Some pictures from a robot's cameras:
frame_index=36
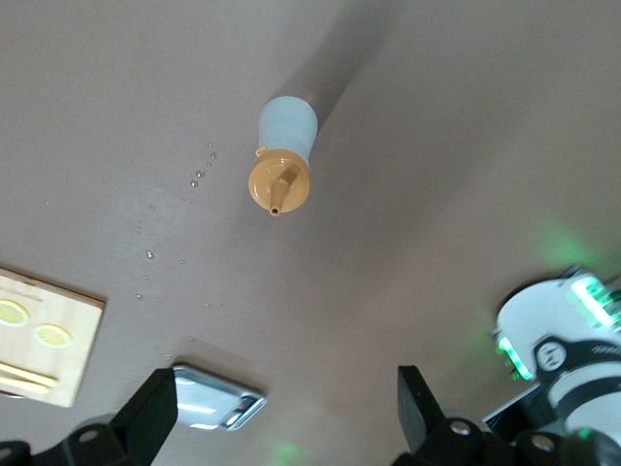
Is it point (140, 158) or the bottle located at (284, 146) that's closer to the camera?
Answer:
The bottle located at (284, 146)
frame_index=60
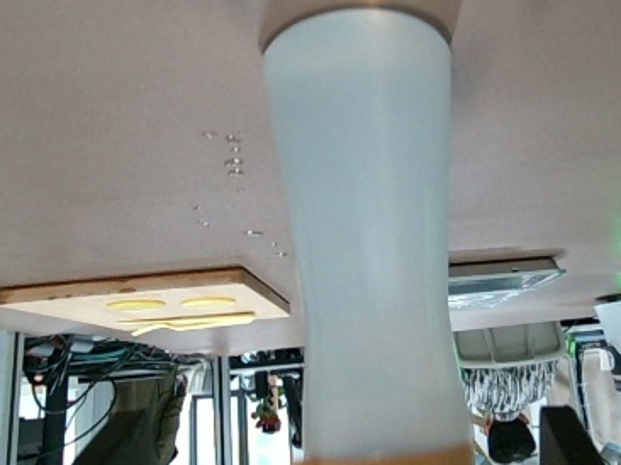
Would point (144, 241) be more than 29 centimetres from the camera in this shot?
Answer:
Yes
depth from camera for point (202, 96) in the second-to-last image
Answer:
~43.2 centimetres
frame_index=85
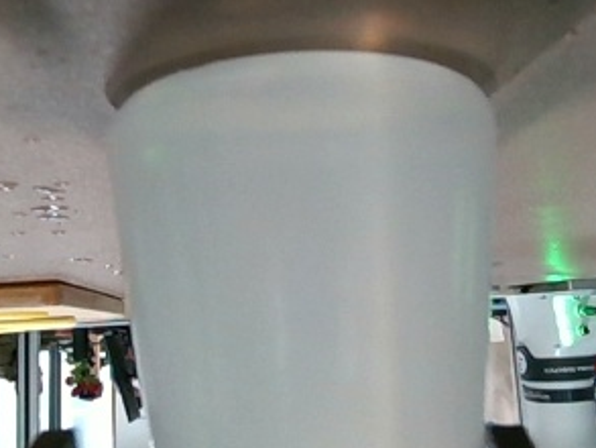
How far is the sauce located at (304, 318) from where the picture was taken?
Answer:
~12.0 centimetres
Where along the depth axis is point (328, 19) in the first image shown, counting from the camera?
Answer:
~38.7 centimetres
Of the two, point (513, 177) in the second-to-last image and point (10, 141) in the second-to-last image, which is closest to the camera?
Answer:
Point (10, 141) in the second-to-last image
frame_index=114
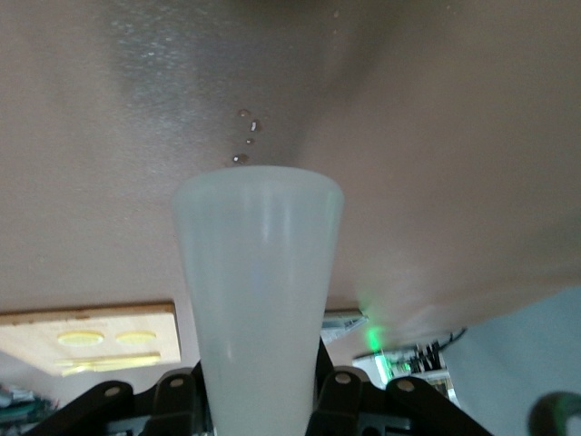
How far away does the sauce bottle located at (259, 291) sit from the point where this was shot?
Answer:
~11.3 centimetres
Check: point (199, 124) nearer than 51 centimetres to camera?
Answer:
Yes
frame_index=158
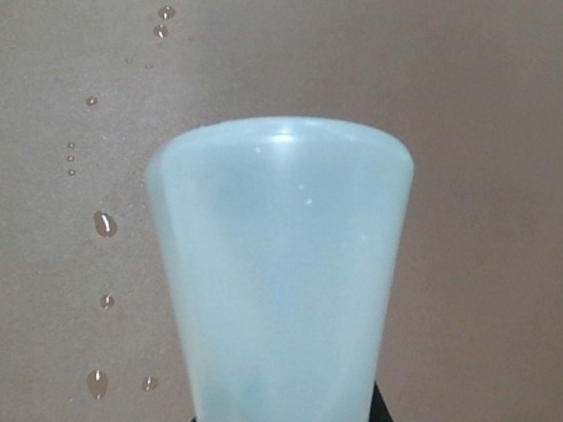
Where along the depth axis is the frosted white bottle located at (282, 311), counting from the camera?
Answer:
~11.8 centimetres
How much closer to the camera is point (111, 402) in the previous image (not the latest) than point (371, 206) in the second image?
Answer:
9.9 centimetres
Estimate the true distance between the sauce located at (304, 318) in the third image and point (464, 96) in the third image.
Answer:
~4.6 centimetres
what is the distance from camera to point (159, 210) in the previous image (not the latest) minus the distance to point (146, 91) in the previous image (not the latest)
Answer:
~10.1 centimetres
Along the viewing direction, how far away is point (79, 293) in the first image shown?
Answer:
~61.0 centimetres
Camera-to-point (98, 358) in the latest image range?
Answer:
~33.3 centimetres
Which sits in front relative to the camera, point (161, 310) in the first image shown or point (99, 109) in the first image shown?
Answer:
Point (99, 109) in the first image shown
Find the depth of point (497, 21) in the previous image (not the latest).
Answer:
~19.2 centimetres
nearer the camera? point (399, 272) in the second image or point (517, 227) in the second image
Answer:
Point (399, 272) in the second image
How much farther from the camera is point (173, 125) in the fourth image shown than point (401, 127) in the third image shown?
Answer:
10.0 centimetres
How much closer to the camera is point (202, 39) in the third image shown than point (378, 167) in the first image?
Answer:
37.3 centimetres
